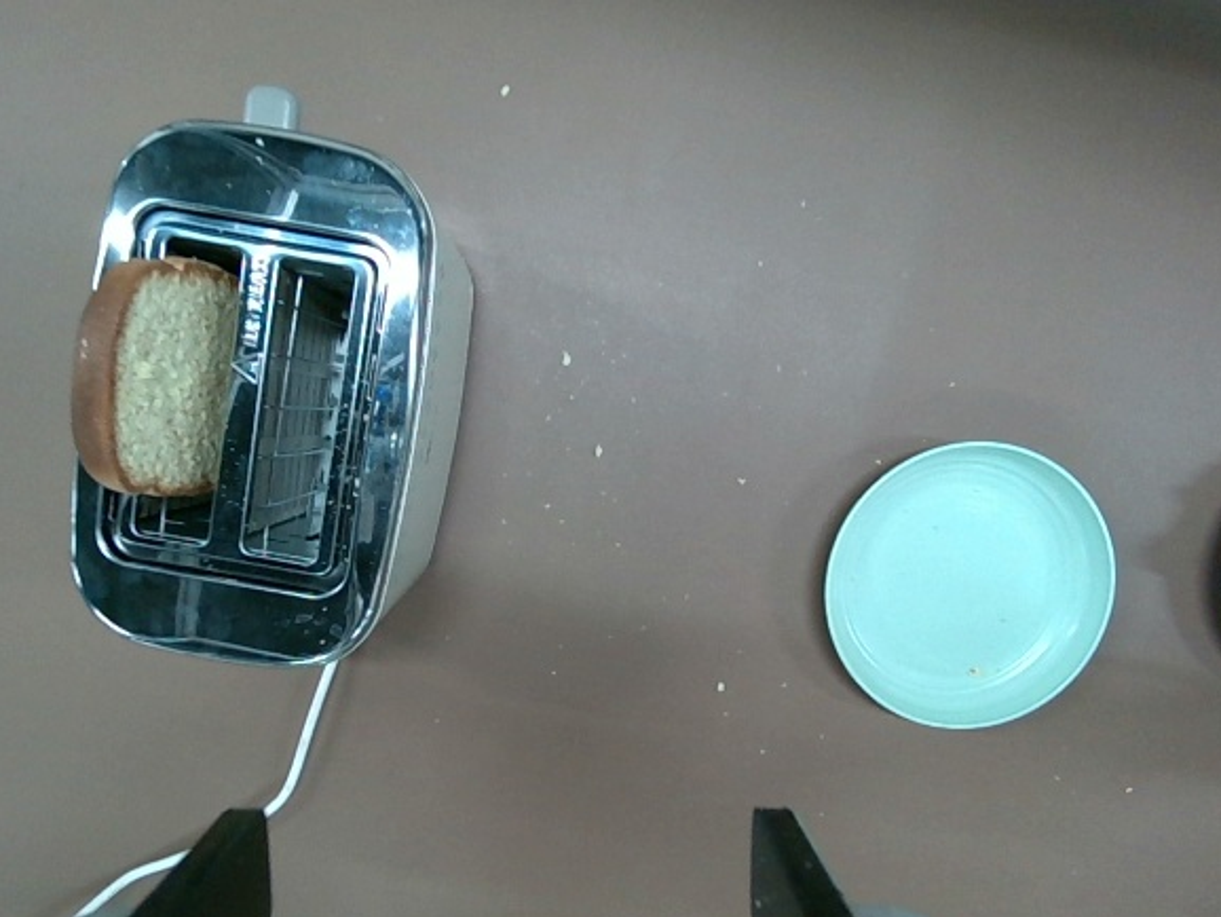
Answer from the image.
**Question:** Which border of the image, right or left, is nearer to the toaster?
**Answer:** left

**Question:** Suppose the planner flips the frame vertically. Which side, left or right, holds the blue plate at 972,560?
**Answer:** right

